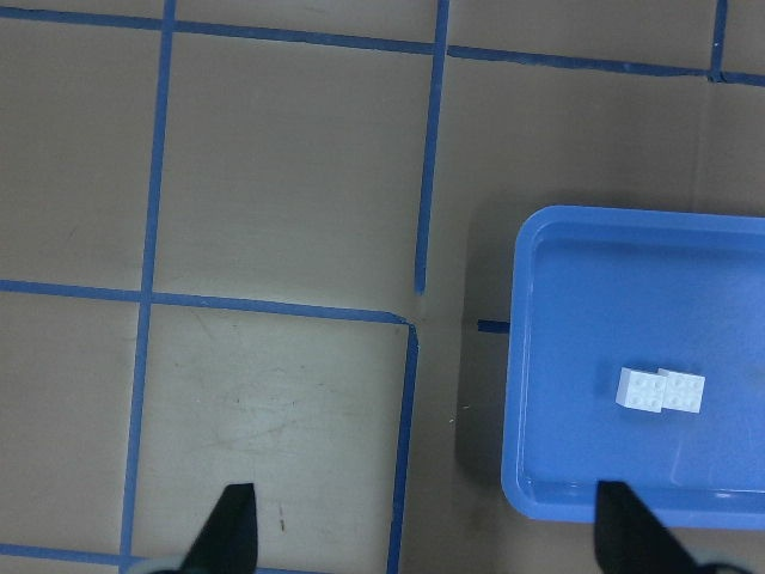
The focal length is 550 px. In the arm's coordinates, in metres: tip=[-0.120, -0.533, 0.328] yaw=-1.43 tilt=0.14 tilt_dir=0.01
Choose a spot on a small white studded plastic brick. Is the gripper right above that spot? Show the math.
Small white studded plastic brick: at (641, 389)
Where the gripper would land: (396, 361)
Error right in the picture ~ 0.210 m
Error up in the picture ~ -0.026 m
Picture right, in the arm's axes = (cos(yaw), sin(yaw)) = (cos(-1.43), sin(-1.43)) = (0.140, -0.990)
Picture up, in the arm's axes = (-sin(yaw), cos(yaw)) = (0.990, 0.140)
Move = error right * picture right + error up * picture up = 0.210 * (0.140, -0.990) + (-0.026) * (0.990, 0.140) = (0.004, -0.212) m
Goal = tip + move = (-0.120, -0.533) + (0.004, -0.212) = (-0.116, -0.745) m
Distance to move = sqrt(0.004**2 + (-0.212)**2) = 0.212 m
Lined up (within 0.02 m)? 0.212 >= 0.02, so no
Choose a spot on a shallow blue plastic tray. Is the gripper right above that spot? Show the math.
Shallow blue plastic tray: at (619, 287)
Where the gripper would land: (396, 361)
Error right in the picture ~ 0.201 m
Error up in the picture ~ 0.062 m
Picture right, in the arm's axes = (cos(yaw), sin(yaw)) = (cos(-1.43), sin(-1.43)) = (0.140, -0.990)
Picture up, in the arm's axes = (-sin(yaw), cos(yaw)) = (0.990, 0.140)
Move = error right * picture right + error up * picture up = 0.201 * (0.140, -0.990) + 0.062 * (0.990, 0.140) = (0.090, -0.190) m
Goal = tip + move = (-0.120, -0.533) + (0.090, -0.190) = (-0.030, -0.723) m
Distance to move = sqrt(0.090**2 + (-0.190)**2) = 0.210 m
Lined up (within 0.02 m)? 0.210 >= 0.02, so no
